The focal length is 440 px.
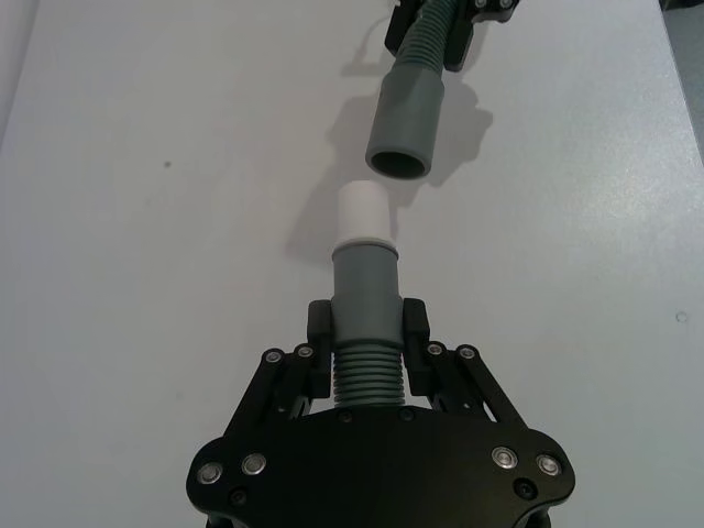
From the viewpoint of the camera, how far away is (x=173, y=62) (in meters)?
0.34

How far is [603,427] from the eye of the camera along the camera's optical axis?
0.19 meters

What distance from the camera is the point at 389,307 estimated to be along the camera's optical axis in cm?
14.7

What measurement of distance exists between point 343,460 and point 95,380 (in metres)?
0.19

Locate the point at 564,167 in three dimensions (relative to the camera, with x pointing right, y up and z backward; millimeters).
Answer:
(122, 52, -250)

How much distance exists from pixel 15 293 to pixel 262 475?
0.26 metres

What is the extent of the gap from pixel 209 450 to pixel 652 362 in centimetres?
19.6

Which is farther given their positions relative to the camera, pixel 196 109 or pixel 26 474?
pixel 196 109

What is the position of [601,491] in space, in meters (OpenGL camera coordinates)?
(0.101, -0.095, -0.175)

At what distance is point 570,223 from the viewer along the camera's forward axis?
233 mm

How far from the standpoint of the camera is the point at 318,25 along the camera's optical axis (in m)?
0.34

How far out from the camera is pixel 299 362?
0.443 feet

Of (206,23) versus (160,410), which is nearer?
(160,410)

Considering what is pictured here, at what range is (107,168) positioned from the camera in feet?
0.97

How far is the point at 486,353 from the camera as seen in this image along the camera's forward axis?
0.21m

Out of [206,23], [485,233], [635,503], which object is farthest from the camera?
[206,23]

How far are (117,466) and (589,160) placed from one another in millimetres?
298

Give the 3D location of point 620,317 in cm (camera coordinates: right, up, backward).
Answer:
(12.9, -2.9, -20.7)

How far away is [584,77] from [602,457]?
9.03 inches

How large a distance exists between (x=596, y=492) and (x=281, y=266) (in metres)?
0.18

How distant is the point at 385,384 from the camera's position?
0.14m

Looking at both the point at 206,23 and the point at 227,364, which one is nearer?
the point at 227,364

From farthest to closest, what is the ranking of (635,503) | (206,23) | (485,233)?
(206,23)
(485,233)
(635,503)
